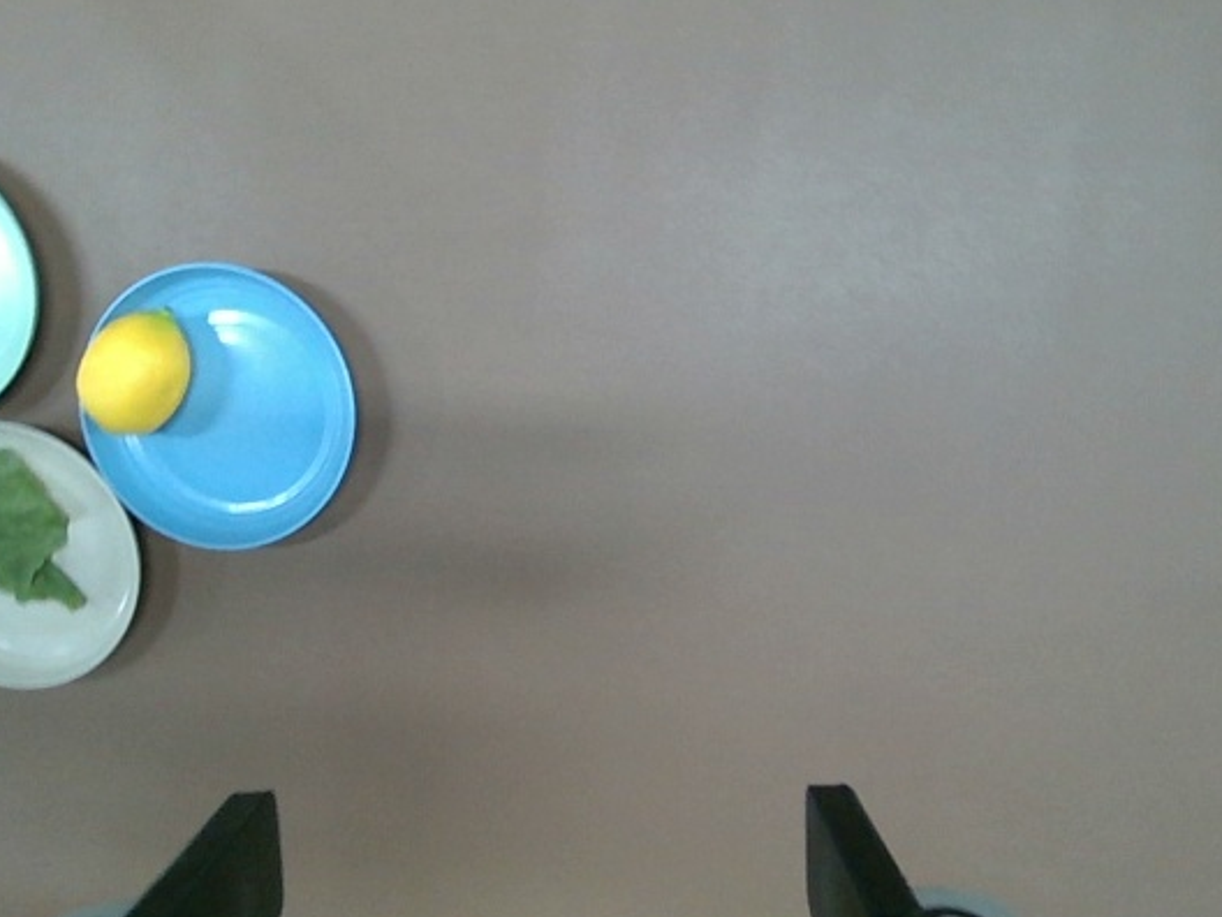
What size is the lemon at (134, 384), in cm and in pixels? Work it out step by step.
Physical size ≈ 7.6 cm
Opposite edges: (134, 313), (134, 431)
Apparent size = 431 - 313 = 118 px
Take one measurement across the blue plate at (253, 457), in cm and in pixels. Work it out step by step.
Physical size ≈ 19.6 cm
Opposite edges: (218, 265), (218, 547)
Apparent size = 547 - 265 = 282 px
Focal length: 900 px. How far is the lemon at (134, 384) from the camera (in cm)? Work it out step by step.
Depth = focal length · physical size / apparent size = 900 · 7.6 / 118 = 58.0 cm
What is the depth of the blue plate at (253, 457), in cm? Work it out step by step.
Depth = focal length · physical size / apparent size = 900 · 19.6 / 282 = 62.6 cm
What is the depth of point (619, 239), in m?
0.596
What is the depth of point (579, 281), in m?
0.604
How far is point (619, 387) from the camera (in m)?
0.613
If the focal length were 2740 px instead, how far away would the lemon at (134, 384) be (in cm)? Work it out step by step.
Depth = focal length · physical size / apparent size = 2740 · 7.6 / 118 = 176.5 cm
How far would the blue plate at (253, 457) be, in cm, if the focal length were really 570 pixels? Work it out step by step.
Depth = focal length · physical size / apparent size = 570 · 19.6 / 282 = 39.6 cm
